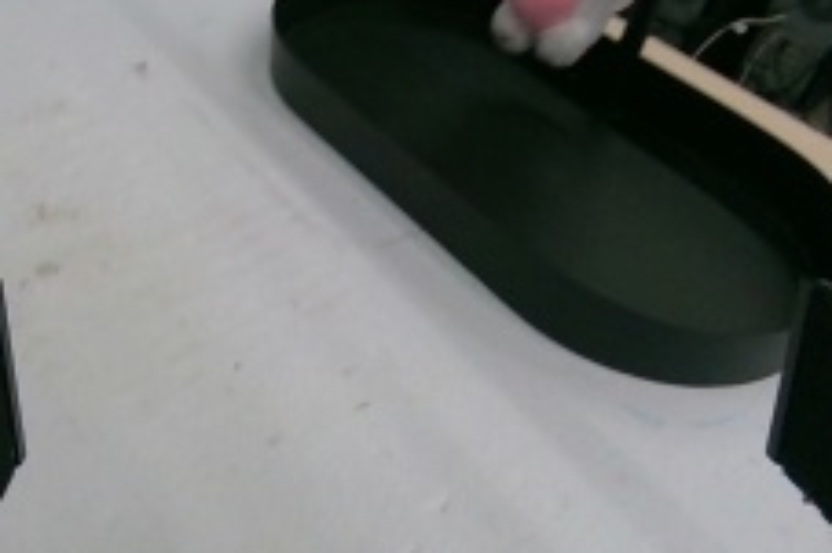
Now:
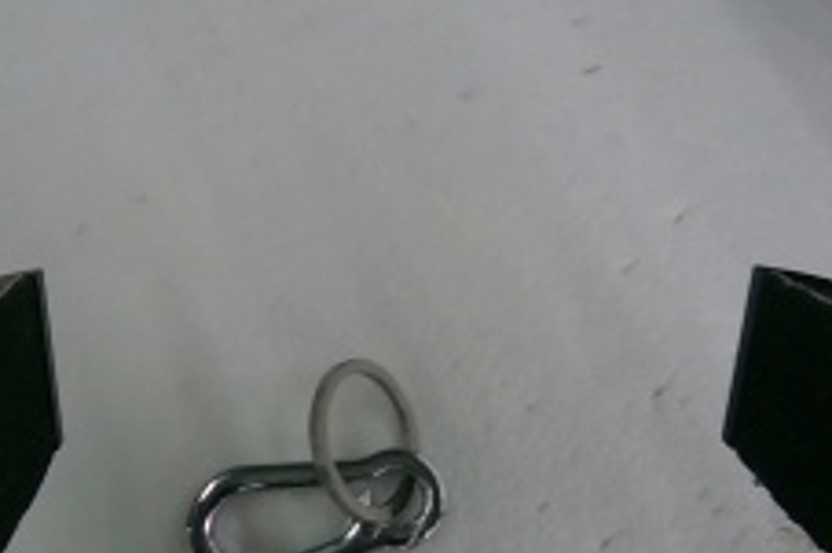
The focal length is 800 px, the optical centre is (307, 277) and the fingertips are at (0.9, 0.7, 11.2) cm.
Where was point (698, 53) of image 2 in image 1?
[436, 379]
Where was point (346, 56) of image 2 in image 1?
[178, 426]
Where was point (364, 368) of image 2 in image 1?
out of view
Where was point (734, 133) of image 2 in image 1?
[472, 434]
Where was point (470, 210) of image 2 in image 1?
[287, 530]
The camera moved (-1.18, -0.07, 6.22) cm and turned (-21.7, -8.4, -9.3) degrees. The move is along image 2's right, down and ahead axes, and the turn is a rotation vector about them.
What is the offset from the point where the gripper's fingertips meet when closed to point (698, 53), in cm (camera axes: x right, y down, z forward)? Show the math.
Same point in image 1: (436, 379)
Lens distortion: small
Without the rotation = (436, 379) rotated by (21.7, 8.4, 9.3) degrees = (571, 101)
Disparity in x = 571 - 698 = -127 px
Pixels from centre = 571 - 307 = 264 px
Depth = (focal length * move right - pixels from centre * move ahead) / disparity = (800 * (-1.18) - 264 * 6.22) / (-127) = (-944 - 1642.08) / (-127) = -2586.08 / (-127) = 20.4 cm
Right of the camera = (x - centre x) * depth / focal length = (698 - 307) * 20.4 / 800 = 10.0 cm
Down from the camera = (y - centre y) * depth / focal length = (53 - 277) * 20.4 / 800 = -5.7 cm
Offset = (right, down, depth) - fingertips = (10.0, -5.7, 20.4) - (0.9, 0.7, 11.2) = (9.1, -6.4, 9.2) cm
Between the fingers? no
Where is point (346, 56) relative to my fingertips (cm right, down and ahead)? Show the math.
Same point in image 1: (178, 426)
Lens distortion: small
Without the rotation = (178, 426) rotated by (21.7, 8.4, 9.3) degrees = (300, 107)
Disparity in y = 107 - 56 = 51 px
Pixels from centre = 107 - 277 = -170 px
Depth = (focal length * move down - pixels from centre * move ahead) / disparity = (800 * (-0.07) - (-170) * 6.22) / 51 = (-56 - (-1057.4)) / 51 = 1001.4 / 51 = 19.6 cm
Right of the camera = (x - centre x) * depth / focal length = (346 - 307) * 19.6 / 800 = 1.0 cm
Down from the camera = (y - centre y) * depth / focal length = (56 - 277) * 19.6 / 800 = -5.4 cm
Offset = (right, down, depth) - fingertips = (1.0, -5.4, 19.6) - (0.9, 0.7, 11.2) = (0.1, -6.1, 8.4) cm
Between the fingers? no
